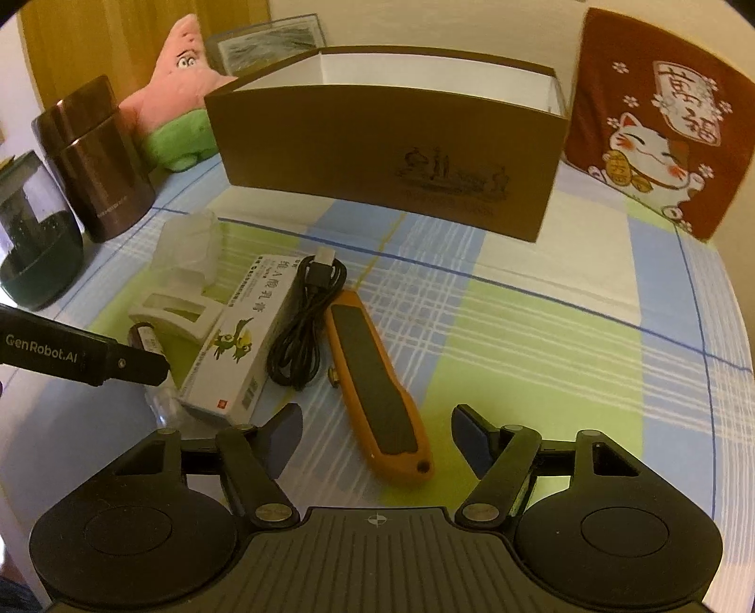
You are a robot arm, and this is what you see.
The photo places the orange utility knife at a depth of seven inches.
